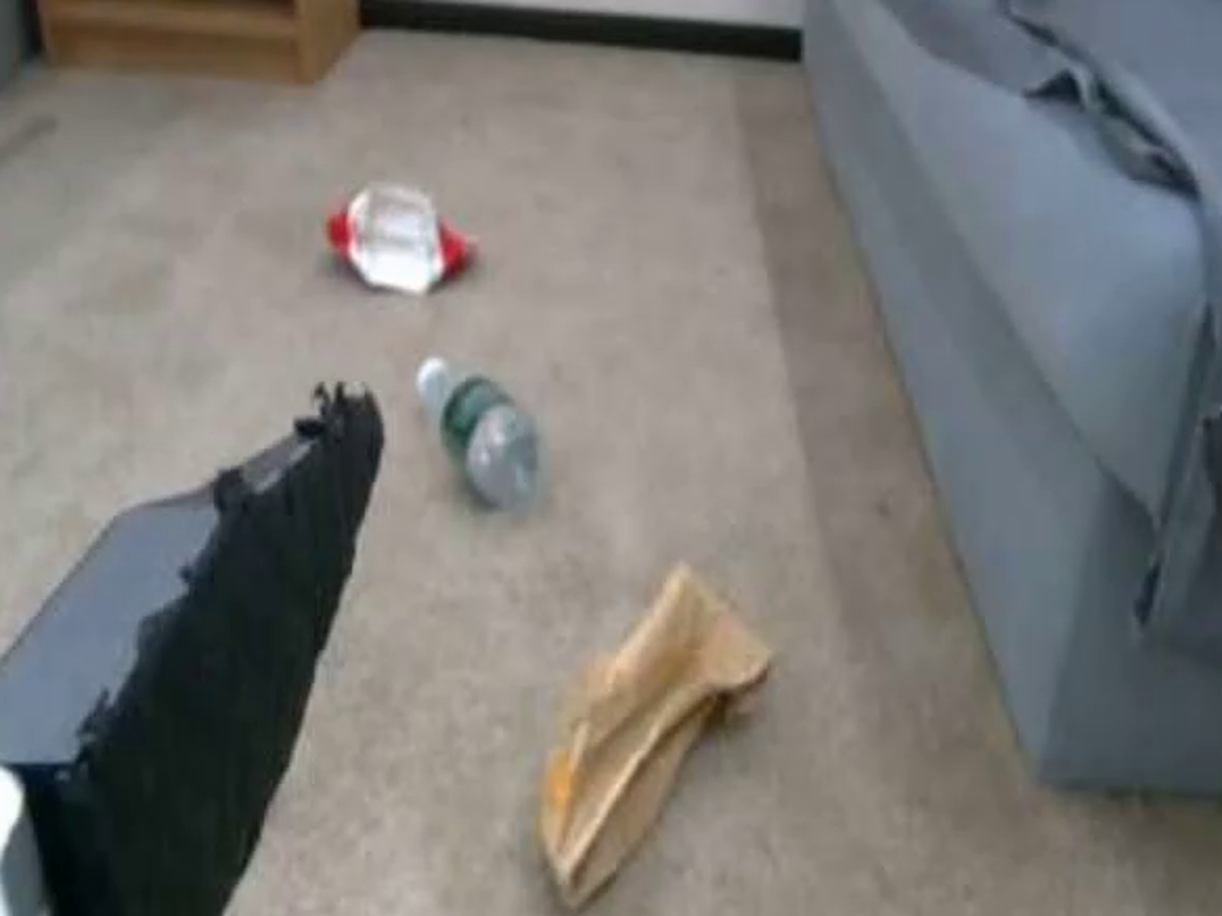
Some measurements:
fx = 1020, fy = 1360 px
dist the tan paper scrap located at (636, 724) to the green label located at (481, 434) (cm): 27.0
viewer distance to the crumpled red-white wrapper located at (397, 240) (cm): 110.6
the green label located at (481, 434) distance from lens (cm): 80.2
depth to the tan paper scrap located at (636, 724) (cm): 60.9
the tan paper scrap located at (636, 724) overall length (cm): 18.0
